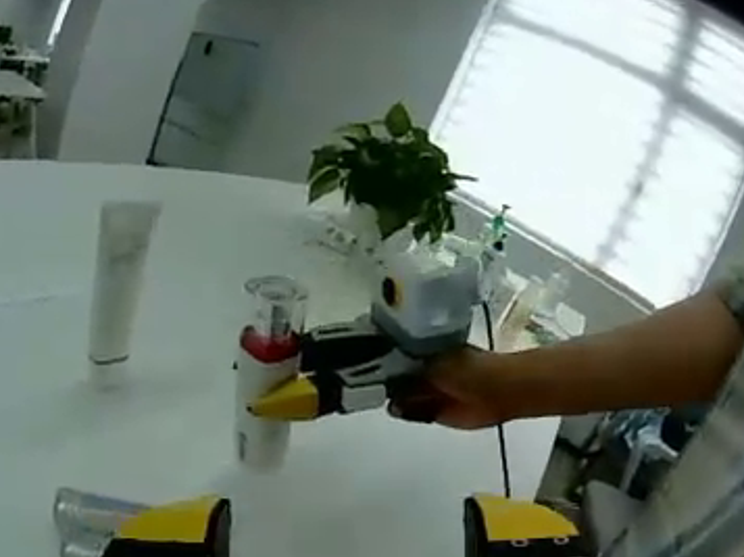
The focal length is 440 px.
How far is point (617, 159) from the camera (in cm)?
189.1
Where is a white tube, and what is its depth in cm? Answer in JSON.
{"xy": [124, 286], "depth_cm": 34.0}
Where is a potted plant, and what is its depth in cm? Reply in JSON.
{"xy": [394, 165], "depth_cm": 93.2}
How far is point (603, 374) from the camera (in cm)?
33.2
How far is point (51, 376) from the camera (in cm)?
35.7
